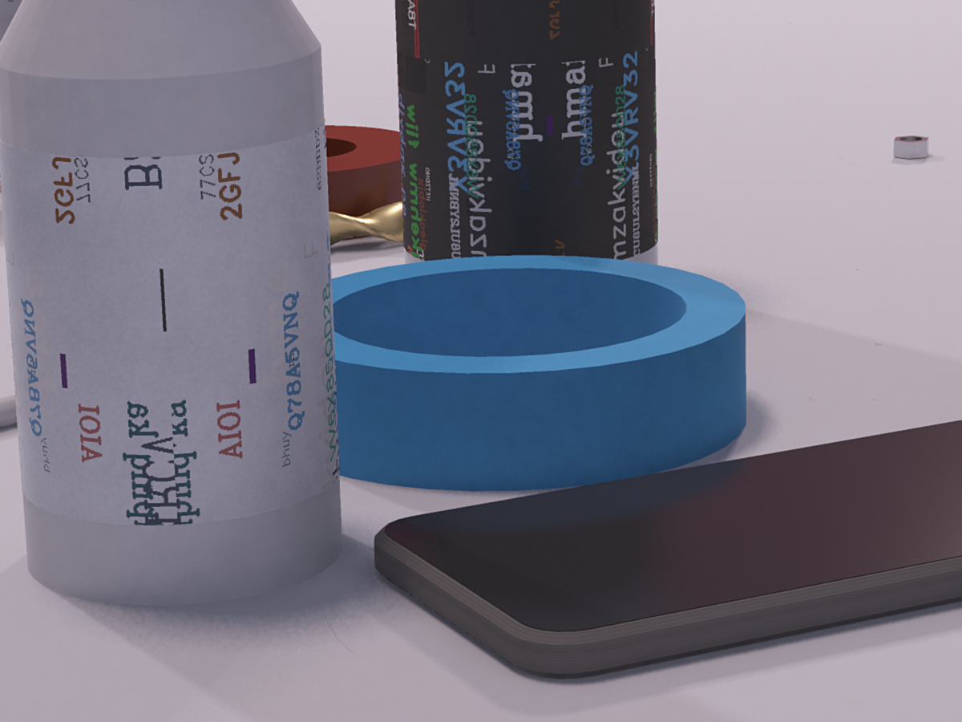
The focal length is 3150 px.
> camera distance: the nut at (911,147) less than the spot at (575,505)?
[A] No
[B] Yes
A
> What's the spatial distance between the spot at (816,155) and the nut at (911,147)?
[A] 1 inch
[B] 2 inches
A
> Please report the distance between the lens and the spot at (274,404).
[A] 22 inches
[B] 40 inches
[C] 12 inches
A
> Now determine: the spot at (816,155) or the spot at (229,95), which is farther from the camera?
[A] the spot at (229,95)
[B] the spot at (816,155)
B
> Please report the distance between the lens and the spot at (68,611).
[A] 59 inches
[B] 36 inches
[C] 22 inches
[D] 13 inches
C
> Compute the depth difference, the spot at (321,18) minus the spot at (881,79).
[A] 7 inches
[B] 3 inches
[C] 28 inches
[D] 13 inches
A
